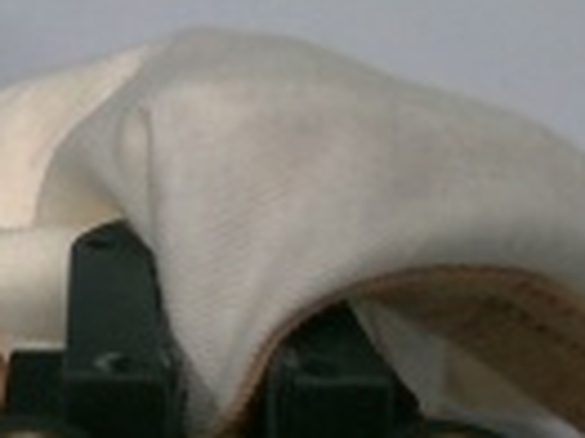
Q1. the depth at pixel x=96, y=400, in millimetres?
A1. 74

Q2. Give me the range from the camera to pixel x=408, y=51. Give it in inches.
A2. 10.1

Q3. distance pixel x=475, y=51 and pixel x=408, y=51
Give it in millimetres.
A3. 16

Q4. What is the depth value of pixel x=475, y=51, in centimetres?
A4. 25.6

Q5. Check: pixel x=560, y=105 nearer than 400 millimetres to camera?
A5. Yes

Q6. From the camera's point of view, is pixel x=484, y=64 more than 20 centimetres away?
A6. Yes

